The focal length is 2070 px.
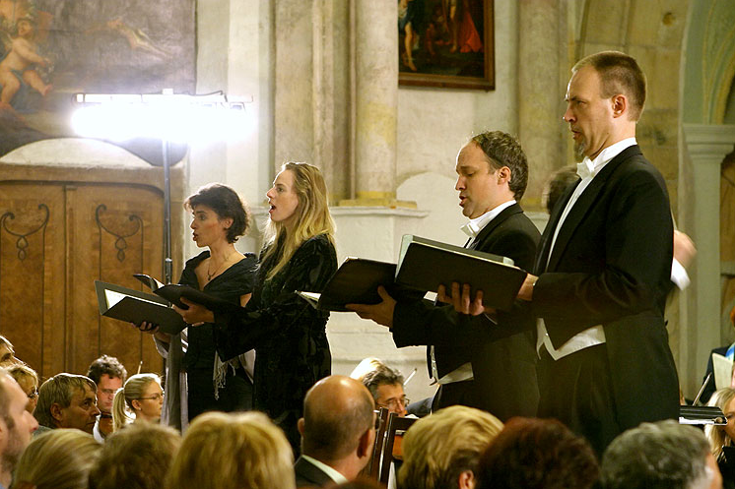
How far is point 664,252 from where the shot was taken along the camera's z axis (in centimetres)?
522

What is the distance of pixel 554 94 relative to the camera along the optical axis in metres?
17.0

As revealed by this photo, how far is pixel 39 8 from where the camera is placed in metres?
15.8

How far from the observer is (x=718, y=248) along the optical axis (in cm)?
1813

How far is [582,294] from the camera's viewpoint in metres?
5.17

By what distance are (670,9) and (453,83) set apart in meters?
2.15

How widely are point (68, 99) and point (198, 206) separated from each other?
738cm

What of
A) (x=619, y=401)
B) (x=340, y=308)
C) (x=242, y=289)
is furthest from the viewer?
(x=242, y=289)

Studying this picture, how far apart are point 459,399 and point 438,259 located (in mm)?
1241

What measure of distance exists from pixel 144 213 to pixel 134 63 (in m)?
1.23

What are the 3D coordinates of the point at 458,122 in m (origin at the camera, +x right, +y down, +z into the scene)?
(0.75, -1.01, 17.06)

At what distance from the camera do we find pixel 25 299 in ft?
52.2

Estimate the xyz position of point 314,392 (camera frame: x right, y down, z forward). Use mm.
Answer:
(-125, 351, 4927)

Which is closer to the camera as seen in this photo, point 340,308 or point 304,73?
point 340,308

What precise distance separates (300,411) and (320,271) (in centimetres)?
53

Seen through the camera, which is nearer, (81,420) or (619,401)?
(619,401)

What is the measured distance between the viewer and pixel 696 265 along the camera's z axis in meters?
18.1

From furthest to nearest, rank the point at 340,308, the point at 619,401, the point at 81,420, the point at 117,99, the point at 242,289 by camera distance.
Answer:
the point at 117,99, the point at 81,420, the point at 242,289, the point at 340,308, the point at 619,401

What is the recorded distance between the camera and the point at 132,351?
53.4 feet

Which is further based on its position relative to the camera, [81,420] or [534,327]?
[81,420]

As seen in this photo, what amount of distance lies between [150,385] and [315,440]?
5730 millimetres

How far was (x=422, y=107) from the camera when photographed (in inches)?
665

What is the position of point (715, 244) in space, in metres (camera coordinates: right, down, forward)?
(3.04, 0.00, 18.09)
